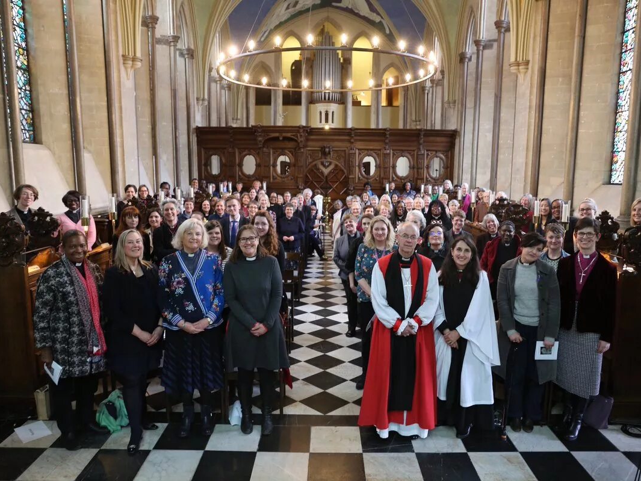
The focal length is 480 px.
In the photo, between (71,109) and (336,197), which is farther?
(336,197)

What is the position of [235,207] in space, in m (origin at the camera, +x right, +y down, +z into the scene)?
(-1.20, -0.46, 6.71)

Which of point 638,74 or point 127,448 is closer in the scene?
point 127,448

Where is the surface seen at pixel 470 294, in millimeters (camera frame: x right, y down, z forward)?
(1136, 410, 3582)

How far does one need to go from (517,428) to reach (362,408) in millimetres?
1307

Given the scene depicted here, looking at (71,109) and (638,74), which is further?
(71,109)

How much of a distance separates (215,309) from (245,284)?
1.05 feet

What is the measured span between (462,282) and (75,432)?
10.4ft

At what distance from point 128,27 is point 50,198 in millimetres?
5711

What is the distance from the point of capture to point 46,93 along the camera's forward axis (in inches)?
354

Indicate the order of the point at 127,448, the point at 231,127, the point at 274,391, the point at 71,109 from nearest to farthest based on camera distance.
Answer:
1. the point at 127,448
2. the point at 274,391
3. the point at 71,109
4. the point at 231,127

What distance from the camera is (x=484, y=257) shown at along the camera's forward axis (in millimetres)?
5422

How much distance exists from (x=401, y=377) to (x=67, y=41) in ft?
29.9

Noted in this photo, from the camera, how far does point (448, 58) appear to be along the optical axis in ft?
65.6

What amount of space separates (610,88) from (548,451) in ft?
26.1

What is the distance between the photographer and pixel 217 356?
3.82 m

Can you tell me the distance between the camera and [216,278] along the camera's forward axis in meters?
3.74

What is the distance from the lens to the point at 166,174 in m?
17.2

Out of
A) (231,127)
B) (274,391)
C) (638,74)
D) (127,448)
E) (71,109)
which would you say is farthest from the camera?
(231,127)

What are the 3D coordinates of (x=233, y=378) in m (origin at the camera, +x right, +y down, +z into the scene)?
(-0.75, 1.20, 4.15)

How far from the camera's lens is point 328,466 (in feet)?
11.0

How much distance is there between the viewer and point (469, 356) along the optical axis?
365 cm

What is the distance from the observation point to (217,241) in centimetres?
448
